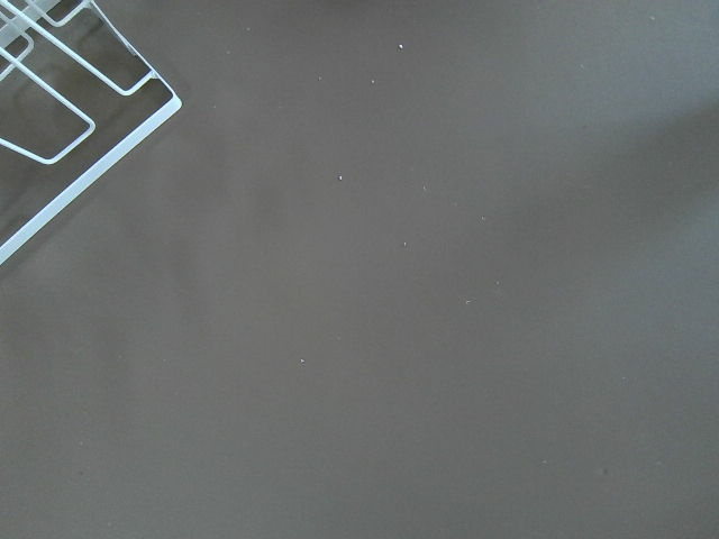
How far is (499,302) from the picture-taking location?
0.36 m

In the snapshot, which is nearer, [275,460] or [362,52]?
[275,460]

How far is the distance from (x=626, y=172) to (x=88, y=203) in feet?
1.27

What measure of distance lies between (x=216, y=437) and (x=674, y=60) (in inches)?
16.89

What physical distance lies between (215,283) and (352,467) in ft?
0.51

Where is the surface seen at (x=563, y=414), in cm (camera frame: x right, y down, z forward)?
(13.8, 9.6, 35.3)

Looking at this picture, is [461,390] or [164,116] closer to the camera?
[461,390]

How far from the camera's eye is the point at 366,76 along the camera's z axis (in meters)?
0.39

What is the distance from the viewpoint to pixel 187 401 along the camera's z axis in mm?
355

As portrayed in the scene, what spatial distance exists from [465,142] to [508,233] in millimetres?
73

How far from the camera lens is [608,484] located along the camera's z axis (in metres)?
0.35

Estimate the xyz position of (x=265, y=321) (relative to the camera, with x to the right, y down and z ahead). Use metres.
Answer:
(-0.065, 0.034, 0.362)

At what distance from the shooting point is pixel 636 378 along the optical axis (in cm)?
35.7

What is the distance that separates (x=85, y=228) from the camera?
14.60 inches

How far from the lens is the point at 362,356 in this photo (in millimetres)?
359

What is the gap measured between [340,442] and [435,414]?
66 millimetres

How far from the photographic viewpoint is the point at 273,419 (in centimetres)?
35.3

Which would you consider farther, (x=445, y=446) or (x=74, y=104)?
(x=74, y=104)

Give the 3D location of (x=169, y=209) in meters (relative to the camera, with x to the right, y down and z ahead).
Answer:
(-0.136, -0.045, 0.373)

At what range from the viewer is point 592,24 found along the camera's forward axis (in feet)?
1.29

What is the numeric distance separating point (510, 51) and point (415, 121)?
0.09m
